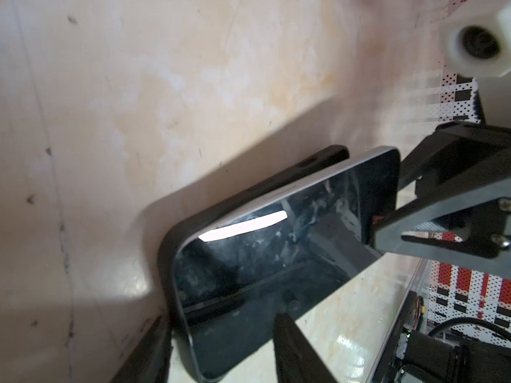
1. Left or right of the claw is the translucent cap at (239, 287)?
can't see any translucent cap
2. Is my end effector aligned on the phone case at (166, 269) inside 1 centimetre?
no
